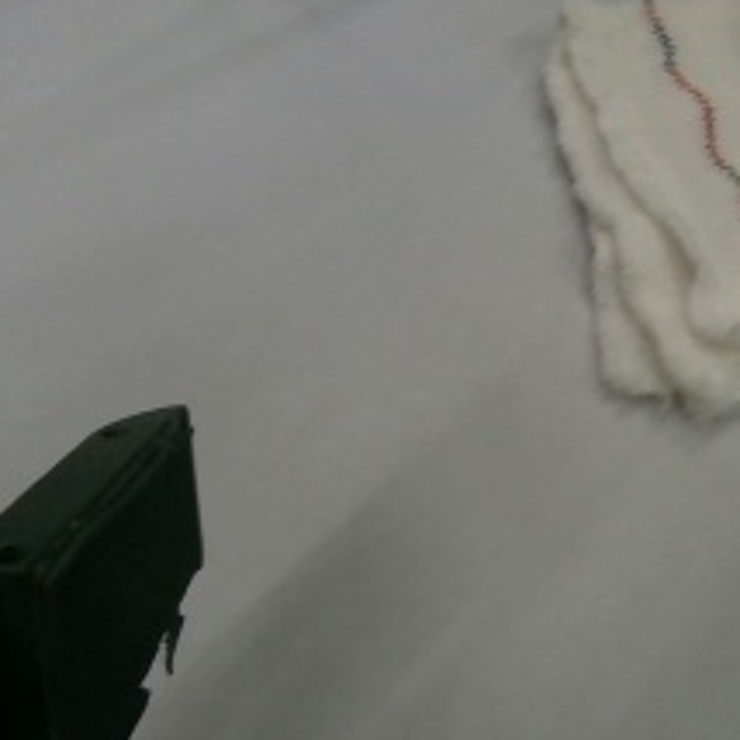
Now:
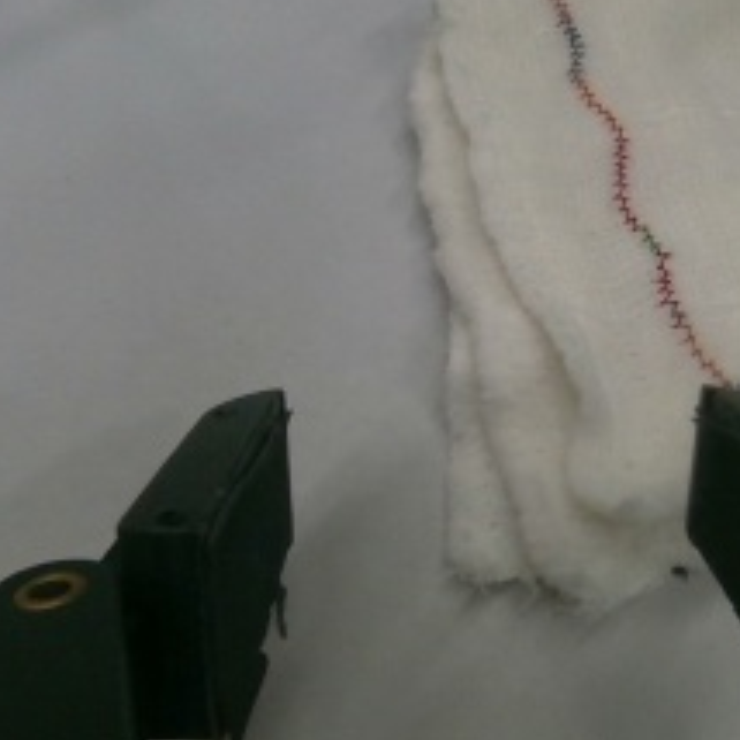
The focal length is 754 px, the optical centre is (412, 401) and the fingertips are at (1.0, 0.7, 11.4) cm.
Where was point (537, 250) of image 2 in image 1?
[655, 178]
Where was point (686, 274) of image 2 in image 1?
out of view
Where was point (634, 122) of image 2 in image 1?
[716, 97]
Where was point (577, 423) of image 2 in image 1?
[694, 285]
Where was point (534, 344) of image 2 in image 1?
[658, 237]
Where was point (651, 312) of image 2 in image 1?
[739, 221]
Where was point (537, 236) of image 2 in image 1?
[654, 170]
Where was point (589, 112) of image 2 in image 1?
[682, 91]
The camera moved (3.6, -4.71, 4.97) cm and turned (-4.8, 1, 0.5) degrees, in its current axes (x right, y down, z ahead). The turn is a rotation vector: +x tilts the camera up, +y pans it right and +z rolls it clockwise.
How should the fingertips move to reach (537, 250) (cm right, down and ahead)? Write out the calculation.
In image 1: (655, 178)
Lens distortion: small
Without the rotation = (655, 178) rotated by (4.8, -1, -0.5) degrees = (645, 107)
Disparity in y = 107 - 250 = -143 px
Pixels from centre = 107 - 401 = -294 px
Depth = (focal length * move down - pixels from centre * move ahead) / disparity = (754 * (-4.71) - (-294) * 4.97) / (-143) = (-3551.34 - (-1461.18)) / (-143) = -2090.16 / (-143) = 14.6 cm
Right of the camera = (x - centre x) * depth / focal length = (537 - 412) * 14.6 / 754 = 2.4 cm
Down from the camera = (y - centre y) * depth / focal length = (250 - 401) * 14.6 / 754 = -2.9 cm
Offset = (right, down, depth) - fingertips = (2.4, -2.9, 14.6) - (1.0, 0.7, 11.4) = (1.4, -3.6, 3.2) cm
Would closing now pinch that exact spot? no
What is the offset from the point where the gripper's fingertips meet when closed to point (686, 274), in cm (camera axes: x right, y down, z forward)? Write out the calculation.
In image 1: out of view, so can't triangulate
Estimated depth ≈ 14.4 cm
Right of the camera = (x - centre x) * depth / focal length = (686 - 412) * 14.4 / 754 = 5.2 cm
Down from the camera = (y - centre y) * depth / focal length = (274 - 401) * 14.4 / 754 = -2.4 cm
Offset = (right, down, depth) - fingertips = (5.2, -2.4, 14.4) - (1.0, 0.7, 11.4) = (4.2, -3.1, 3.0) cm
Would closing now pinch that exact spot? no
